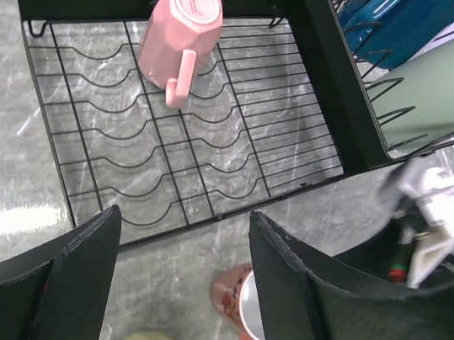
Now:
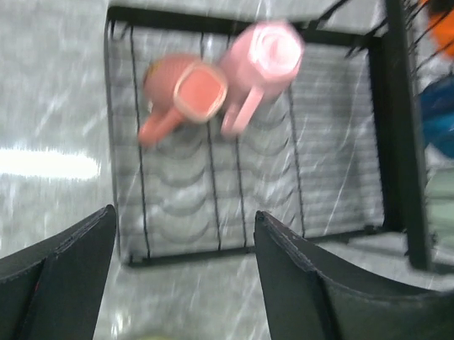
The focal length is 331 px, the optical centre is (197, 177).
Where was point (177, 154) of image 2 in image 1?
[124, 139]
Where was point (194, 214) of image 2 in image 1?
[155, 196]
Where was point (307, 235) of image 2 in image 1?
[273, 196]
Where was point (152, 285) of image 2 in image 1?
[125, 281]
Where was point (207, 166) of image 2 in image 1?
[157, 147]
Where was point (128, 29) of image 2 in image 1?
[47, 25]
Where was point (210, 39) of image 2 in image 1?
[135, 25]
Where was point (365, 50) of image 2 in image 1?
[285, 20]
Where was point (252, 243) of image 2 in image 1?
[221, 217]
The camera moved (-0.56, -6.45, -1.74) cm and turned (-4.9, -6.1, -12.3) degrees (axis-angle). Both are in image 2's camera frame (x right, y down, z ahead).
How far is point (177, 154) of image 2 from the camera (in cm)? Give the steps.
Same point in image 1: (124, 139)
Lens distortion: small
With the camera's turn undone = (124, 139) rotated by (4.9, 6.1, 12.3) degrees = (172, 100)
Shift in y = 100 - 154 = -54 px
Pixels from centre = 100 - 177 = -77 px
Depth = (focal length × move down - pixels from centre × move ahead) / shift = (331 × (-6.45) - (-77) × (-1.74)) / (-54) = (-2134.95 - 133.98) / (-54) = -2268.93 / (-54) = 42.0 cm
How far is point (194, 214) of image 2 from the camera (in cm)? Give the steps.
Same point in image 1: (155, 196)
Lens distortion: small
With the camera's turn undone = (155, 196) rotated by (4.9, 6.1, 12.3) degrees = (190, 162)
Shift in y = 162 - 214 = -52 px
Pixels from centre = 162 - 177 = -15 px
Depth = (focal length × move down - pixels from centre × move ahead) / shift = (331 × (-6.45) - (-15) × (-1.74)) / (-52) = (-2134.95 - 26.1) / (-52) = -2161.05 / (-52) = 41.6 cm
